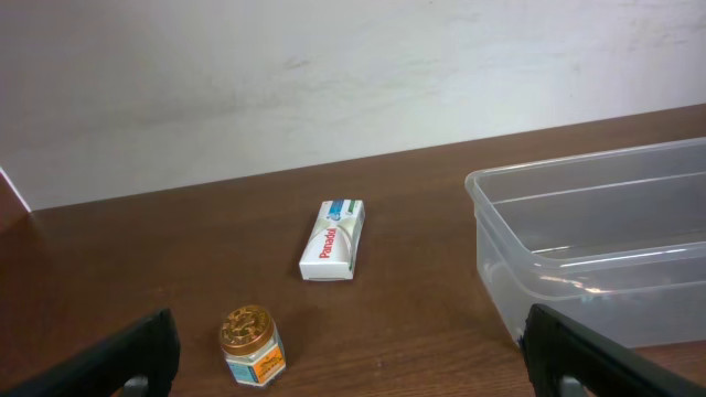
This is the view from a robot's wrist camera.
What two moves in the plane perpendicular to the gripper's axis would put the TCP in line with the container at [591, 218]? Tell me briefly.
Shift 22.8 centimeters right and 9.4 centimeters down.
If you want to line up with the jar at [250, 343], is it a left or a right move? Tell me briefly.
That's left.
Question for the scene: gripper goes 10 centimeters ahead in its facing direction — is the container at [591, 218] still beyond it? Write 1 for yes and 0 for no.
1
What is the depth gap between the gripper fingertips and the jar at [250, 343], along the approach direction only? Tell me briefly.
I'd say 10.7 centimeters.
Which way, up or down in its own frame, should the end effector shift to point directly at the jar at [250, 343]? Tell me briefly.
It's down in the gripper's frame.
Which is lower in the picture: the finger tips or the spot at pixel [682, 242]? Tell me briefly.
In the picture, the finger tips appear lower than the spot at pixel [682, 242].
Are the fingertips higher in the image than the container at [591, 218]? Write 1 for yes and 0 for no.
0.
